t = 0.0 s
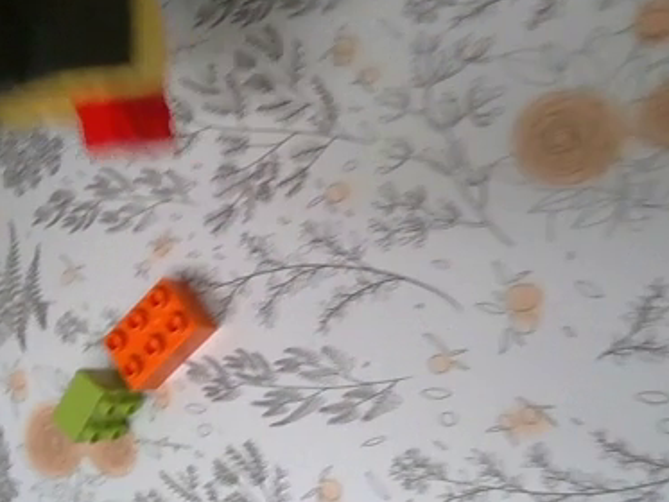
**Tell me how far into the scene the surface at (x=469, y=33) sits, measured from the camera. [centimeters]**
31.4

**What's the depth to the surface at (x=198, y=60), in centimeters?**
36.4

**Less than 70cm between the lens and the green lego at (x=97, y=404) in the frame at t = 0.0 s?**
Yes.

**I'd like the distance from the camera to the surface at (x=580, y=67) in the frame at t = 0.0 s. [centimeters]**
29.6

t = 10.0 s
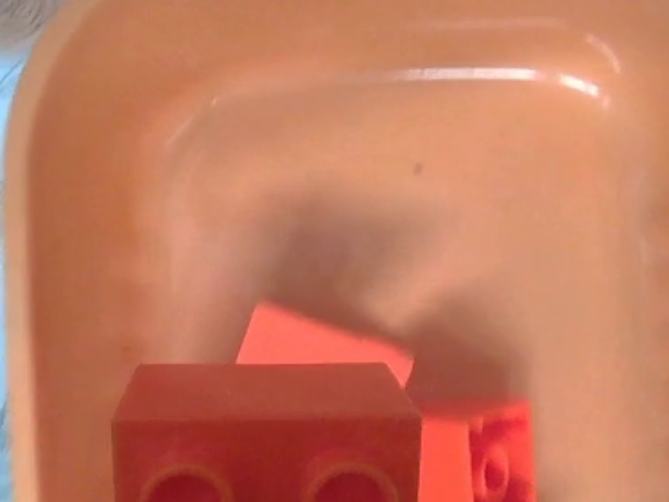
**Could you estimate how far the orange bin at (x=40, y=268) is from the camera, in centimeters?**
13.8

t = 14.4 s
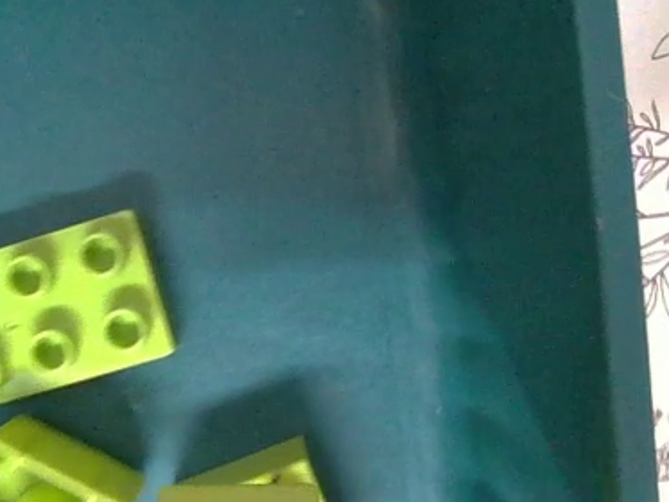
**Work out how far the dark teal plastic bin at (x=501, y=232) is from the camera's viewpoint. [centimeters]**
12.7

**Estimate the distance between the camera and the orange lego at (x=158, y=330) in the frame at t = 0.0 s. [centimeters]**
32.5

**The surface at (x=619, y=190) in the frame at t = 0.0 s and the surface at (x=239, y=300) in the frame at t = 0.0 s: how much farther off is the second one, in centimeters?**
5.1

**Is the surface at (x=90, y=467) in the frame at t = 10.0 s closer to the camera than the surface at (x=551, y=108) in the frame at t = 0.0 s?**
Yes.

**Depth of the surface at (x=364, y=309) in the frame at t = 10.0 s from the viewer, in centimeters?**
19.2

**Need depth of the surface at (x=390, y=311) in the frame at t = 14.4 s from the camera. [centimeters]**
15.5

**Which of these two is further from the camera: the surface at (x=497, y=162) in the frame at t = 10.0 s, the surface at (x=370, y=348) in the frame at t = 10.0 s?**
surface at (x=497, y=162) in the frame at t = 10.0 s

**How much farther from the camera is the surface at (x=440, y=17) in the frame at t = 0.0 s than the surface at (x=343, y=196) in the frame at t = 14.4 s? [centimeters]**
16.6

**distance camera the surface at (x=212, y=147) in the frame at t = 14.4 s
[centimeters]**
15.2

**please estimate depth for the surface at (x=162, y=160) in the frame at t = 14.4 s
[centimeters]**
15.1

